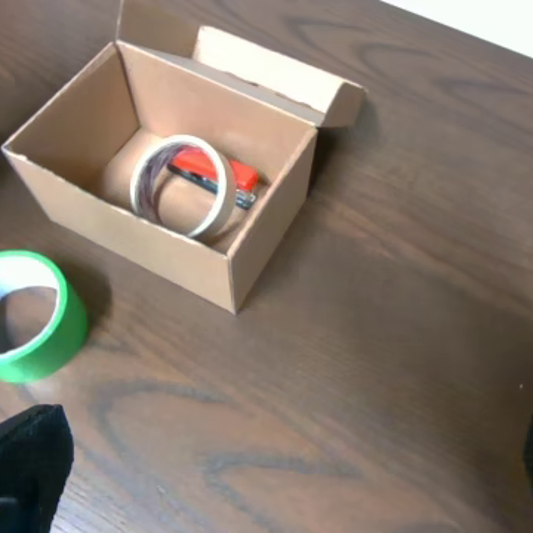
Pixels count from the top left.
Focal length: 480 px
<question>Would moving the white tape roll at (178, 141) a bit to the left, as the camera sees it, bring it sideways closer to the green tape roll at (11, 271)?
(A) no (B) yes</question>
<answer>B</answer>
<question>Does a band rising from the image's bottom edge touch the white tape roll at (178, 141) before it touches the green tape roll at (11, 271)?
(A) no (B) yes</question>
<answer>A</answer>
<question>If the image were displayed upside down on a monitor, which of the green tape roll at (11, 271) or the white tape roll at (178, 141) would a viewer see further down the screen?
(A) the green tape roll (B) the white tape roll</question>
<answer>B</answer>
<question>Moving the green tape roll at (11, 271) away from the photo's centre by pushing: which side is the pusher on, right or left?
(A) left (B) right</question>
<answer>B</answer>
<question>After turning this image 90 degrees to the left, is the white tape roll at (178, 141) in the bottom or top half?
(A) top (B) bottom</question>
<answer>B</answer>
